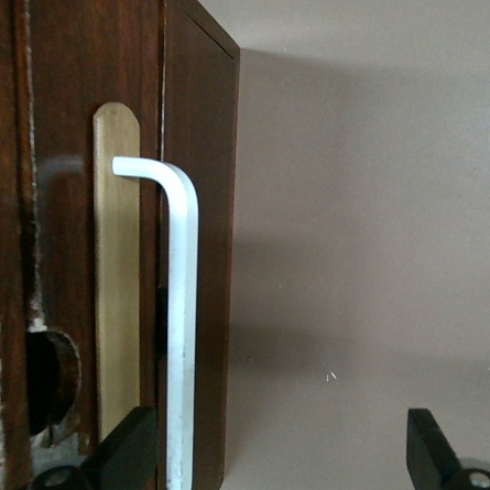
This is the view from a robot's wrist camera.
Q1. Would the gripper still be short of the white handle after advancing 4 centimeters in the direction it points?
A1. no

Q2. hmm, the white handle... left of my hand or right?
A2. left

